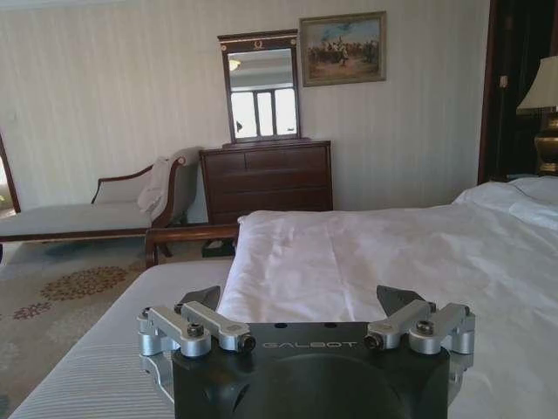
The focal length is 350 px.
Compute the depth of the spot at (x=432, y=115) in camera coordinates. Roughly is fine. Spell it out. Three hundred thirty-nine centimetres
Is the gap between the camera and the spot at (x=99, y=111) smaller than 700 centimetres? Yes
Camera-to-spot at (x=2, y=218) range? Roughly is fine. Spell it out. Three hundred ten centimetres
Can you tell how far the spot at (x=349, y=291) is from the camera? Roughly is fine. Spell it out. Eighty-three centimetres
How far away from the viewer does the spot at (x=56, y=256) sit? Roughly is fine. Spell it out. Three hundred seventeen centimetres
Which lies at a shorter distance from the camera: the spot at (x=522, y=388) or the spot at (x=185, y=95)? The spot at (x=522, y=388)
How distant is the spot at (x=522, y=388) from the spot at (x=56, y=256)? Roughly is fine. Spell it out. Three hundred sixty-one centimetres
